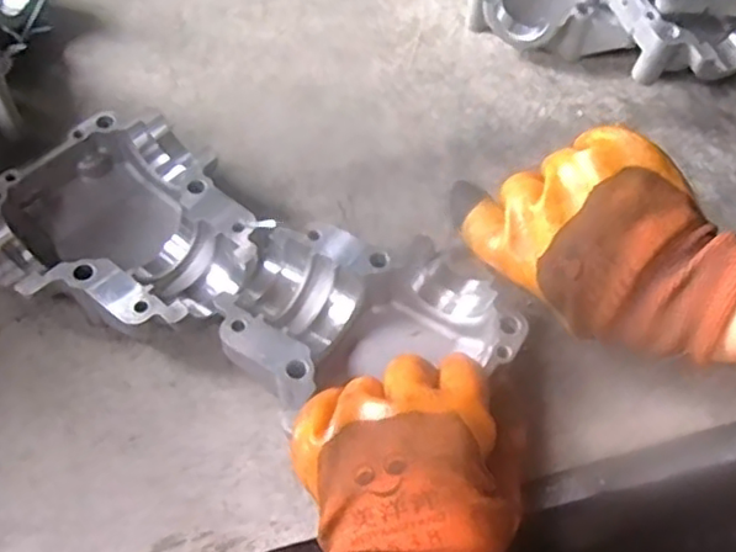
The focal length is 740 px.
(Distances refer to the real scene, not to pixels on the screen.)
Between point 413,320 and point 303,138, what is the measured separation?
169 mm

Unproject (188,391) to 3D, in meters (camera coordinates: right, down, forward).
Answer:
(-0.098, 0.063, 0.410)

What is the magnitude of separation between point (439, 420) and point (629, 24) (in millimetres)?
342

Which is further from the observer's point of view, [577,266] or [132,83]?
[132,83]

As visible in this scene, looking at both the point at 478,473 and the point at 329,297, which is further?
the point at 329,297

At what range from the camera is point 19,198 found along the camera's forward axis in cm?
44.0

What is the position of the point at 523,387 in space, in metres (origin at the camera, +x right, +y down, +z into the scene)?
(0.088, 0.063, 0.414)

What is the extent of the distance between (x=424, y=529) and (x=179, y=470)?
5.72 inches

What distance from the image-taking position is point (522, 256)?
369 millimetres

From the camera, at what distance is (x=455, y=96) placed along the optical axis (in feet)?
1.796

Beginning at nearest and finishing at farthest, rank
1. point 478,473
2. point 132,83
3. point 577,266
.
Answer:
point 478,473 < point 577,266 < point 132,83

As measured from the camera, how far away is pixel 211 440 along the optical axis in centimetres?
39.3

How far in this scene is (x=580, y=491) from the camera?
399 mm

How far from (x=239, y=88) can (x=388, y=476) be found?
1.115ft

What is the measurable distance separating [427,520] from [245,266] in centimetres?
17.5

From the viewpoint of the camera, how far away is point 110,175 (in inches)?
18.89

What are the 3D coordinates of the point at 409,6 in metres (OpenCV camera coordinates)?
(0.034, -0.221, 0.606)

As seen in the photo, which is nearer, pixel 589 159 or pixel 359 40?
pixel 589 159

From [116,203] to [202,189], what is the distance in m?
0.078

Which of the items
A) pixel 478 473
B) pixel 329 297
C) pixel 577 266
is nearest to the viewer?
pixel 478 473

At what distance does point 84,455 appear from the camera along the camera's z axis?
38.8cm

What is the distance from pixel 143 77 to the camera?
0.547m

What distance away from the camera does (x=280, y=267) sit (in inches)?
16.34
